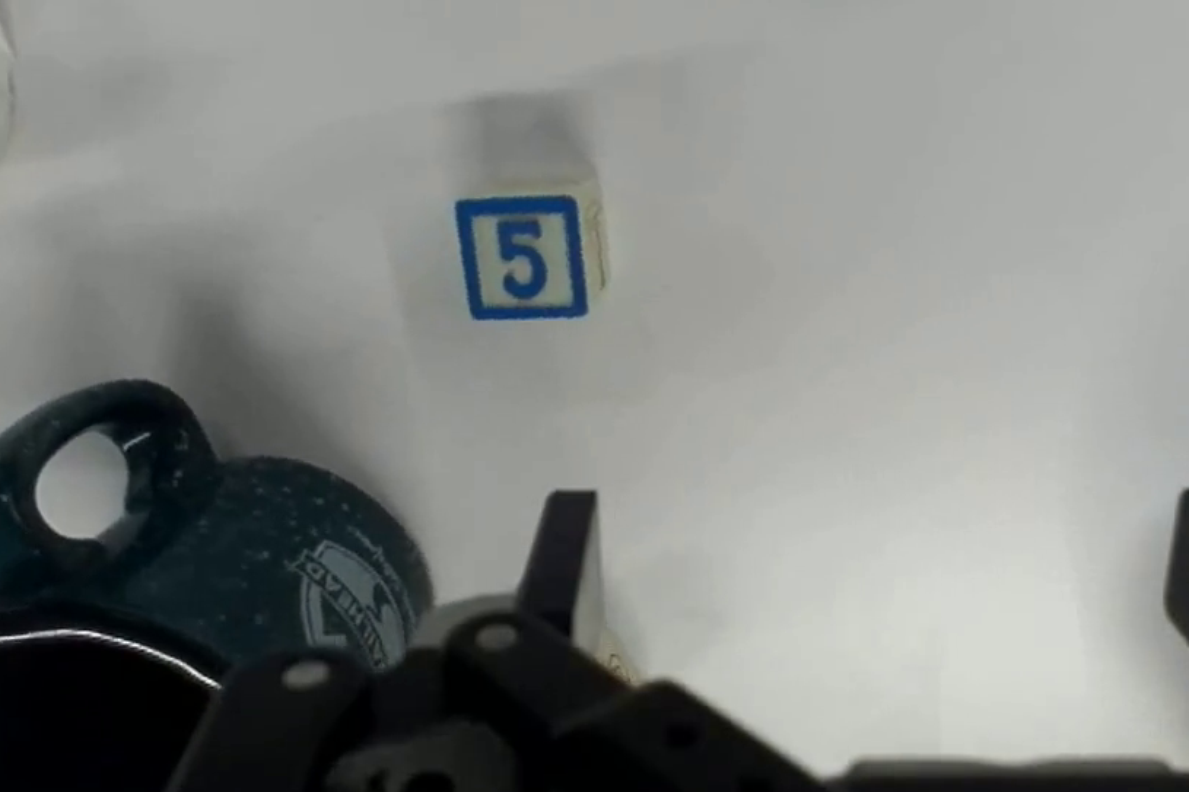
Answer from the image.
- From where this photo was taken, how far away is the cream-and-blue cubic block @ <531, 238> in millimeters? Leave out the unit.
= 251
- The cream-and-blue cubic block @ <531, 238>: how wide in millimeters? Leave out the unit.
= 35
